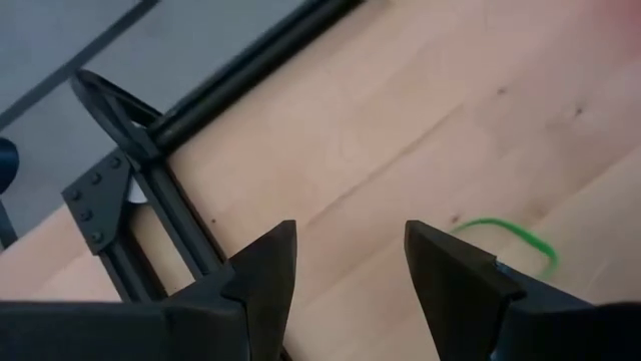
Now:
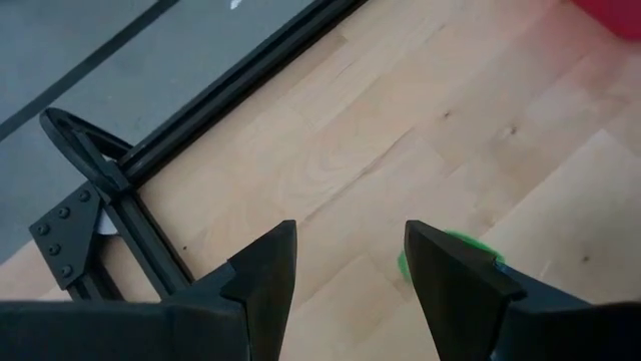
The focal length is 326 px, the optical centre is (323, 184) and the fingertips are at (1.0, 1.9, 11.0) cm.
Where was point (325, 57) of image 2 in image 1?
[363, 26]
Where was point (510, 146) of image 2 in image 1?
[573, 129]
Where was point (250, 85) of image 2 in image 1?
[283, 55]
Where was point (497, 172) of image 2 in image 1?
[556, 157]
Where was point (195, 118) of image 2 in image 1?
[226, 87]
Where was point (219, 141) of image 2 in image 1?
[251, 112]
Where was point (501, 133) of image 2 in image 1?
[564, 114]
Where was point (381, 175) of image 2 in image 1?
[425, 155]
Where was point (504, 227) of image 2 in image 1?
[559, 217]
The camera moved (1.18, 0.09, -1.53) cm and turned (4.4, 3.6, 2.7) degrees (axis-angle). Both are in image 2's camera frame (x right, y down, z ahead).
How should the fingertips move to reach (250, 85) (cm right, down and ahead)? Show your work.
Same point in image 1: (283, 55)
Lens distortion: small
Corrected for the turn = (283, 55) rotated by (-4.4, -3.6, -2.7) degrees = (258, 84)
Shift in x = 258 - 250 = 8 px, too small to triangulate
Estimated depth ≈ 27.6 cm
Right of the camera = (x - centre x) × depth / focal length = (250 - 323) × 27.6 / 326 = -6.2 cm
Down from the camera = (y - centre y) × depth / focal length = (85 - 184) × 27.6 / 326 = -8.4 cm
Offset = (right, down, depth) - fingertips = (-6.2, -8.4, 27.6) - (1.0, 1.9, 11.0) = (-7.2, -10.3, 16.6) cm
Between the fingers? no
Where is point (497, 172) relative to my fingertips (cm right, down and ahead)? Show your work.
Same point in image 1: (556, 157)
Lens distortion: small
Corrected for the turn = (556, 157) rotated by (-4.4, -3.6, -2.7) degrees = (525, 173)
Shift in x = 525 - 497 = 28 px
Pixels from centre = 525 - 323 = 202 px
Depth = (focal length × move right - pixels from centre × move ahead) / shift = (326 × 1.18 - 202 × (-1.53)) / 28 = (384.68 - (-309.06)) / 28 = 693.74 / 28 = 24.8 cm
Right of the camera ≈ 13.4 cm
Down from the camera ≈ -0.9 cm
Offset = (right, down, depth) - fingertips = (13.4, -0.9, 24.8) - (1.0, 1.9, 11.0) = (12.4, -2.8, 13.8) cm
Between the fingers? no
